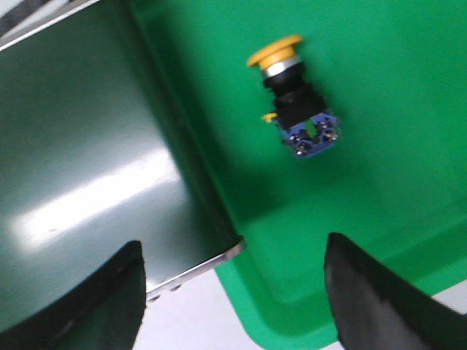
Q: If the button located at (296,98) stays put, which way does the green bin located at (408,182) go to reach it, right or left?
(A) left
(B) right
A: (A)
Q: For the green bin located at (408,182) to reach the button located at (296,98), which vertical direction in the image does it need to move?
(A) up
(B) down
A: (A)
